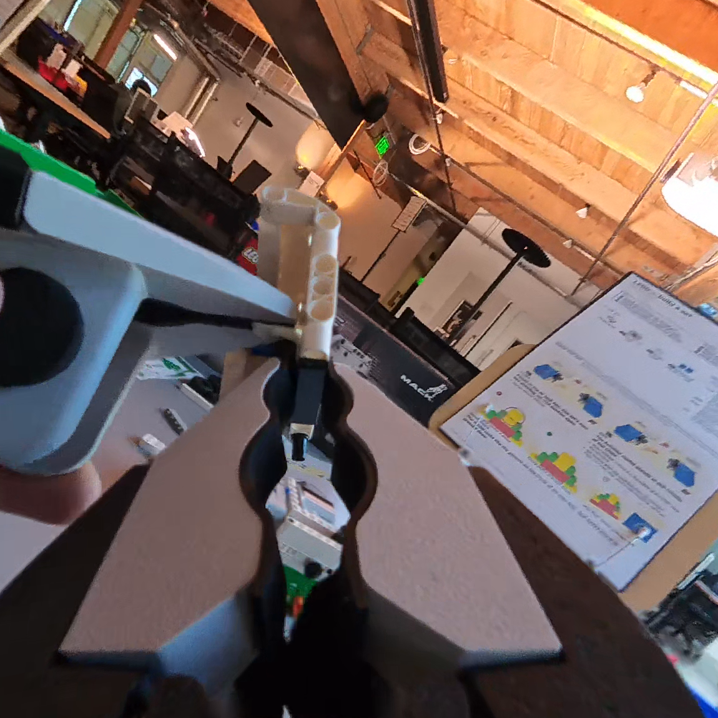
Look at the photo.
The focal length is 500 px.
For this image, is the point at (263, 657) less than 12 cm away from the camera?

No

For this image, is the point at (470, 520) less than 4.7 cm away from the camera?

No

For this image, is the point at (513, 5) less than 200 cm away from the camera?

No

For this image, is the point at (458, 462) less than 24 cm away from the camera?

Yes

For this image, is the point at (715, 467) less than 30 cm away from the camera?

No

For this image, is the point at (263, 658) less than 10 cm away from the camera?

No

